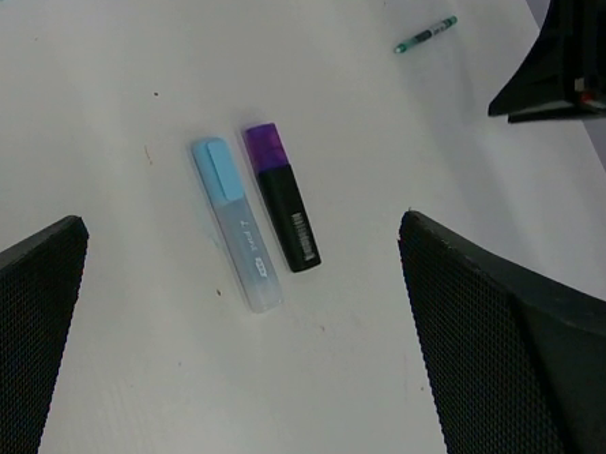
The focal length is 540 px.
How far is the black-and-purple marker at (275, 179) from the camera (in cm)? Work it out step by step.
Physical span ~ 10.4 cm
Opposite edges: (258, 125), (305, 269)
Span in the image = sqrt((305 - 258)**2 + (269 - 125)**2) = 151 px
Depth = focal length * physical span / span in the image = 540 * 10.4 / 151 = 37.2 cm
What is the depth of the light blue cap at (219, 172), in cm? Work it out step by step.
Physical span ~ 4.4 cm
Opposite edges: (206, 138), (230, 201)
Span in the image = sqrt((230 - 206)**2 + (201 - 138)**2) = 67 px
Depth = focal length * physical span / span in the image = 540 * 4.4 / 67 = 35.5 cm
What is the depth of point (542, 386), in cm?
7.8
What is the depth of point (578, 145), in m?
0.634
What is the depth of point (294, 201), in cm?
37.2
